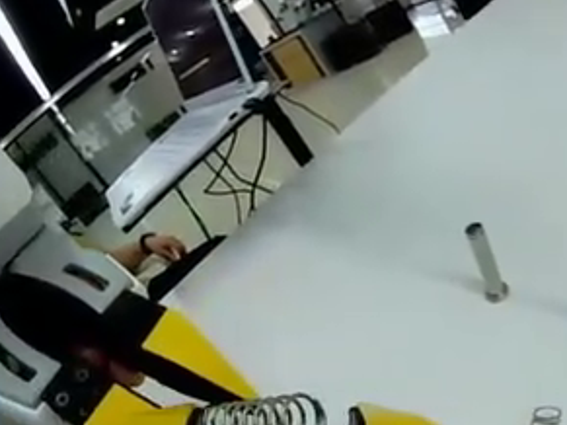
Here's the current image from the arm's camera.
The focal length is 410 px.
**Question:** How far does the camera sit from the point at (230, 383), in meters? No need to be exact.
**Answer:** 0.13 m

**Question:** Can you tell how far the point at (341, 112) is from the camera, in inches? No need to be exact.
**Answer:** 133 in

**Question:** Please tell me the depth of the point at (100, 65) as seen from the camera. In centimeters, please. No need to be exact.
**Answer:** 493 cm

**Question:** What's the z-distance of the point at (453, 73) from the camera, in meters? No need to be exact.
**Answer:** 0.62 m

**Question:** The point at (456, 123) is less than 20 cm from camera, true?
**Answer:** Nope

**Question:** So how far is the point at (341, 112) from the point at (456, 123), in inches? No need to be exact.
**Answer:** 118 in

